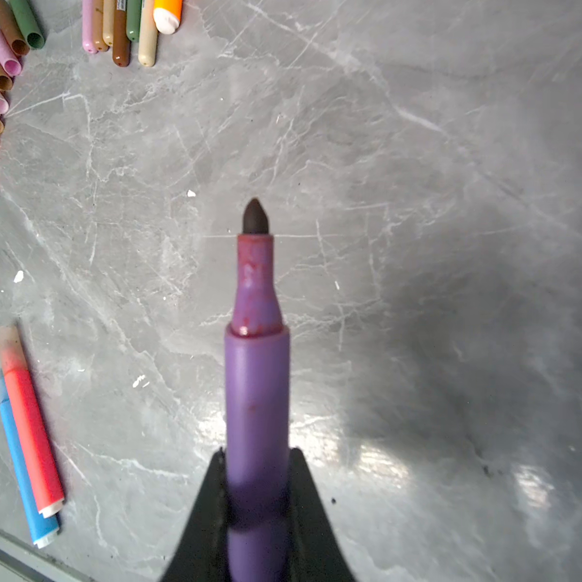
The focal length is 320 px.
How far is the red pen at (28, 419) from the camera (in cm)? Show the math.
Real size: about 14.0 cm
Edge pixels: (4, 326), (54, 514)
Size in the image = sqrt((54 - 4)^2 + (514 - 326)^2) = 195 px
Depth = focal length * real size / size in the image = 320 * 14.0 / 195 = 23.0 cm
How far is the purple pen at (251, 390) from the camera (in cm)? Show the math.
Real size: about 1.3 cm
Edge pixels: (226, 390), (288, 390)
Size in the image = 288 - 226 = 62 px
Depth = focal length * real size / size in the image = 320 * 1.3 / 62 = 6.7 cm
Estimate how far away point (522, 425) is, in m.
0.122
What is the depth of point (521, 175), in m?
0.126
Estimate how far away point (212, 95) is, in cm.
19.0
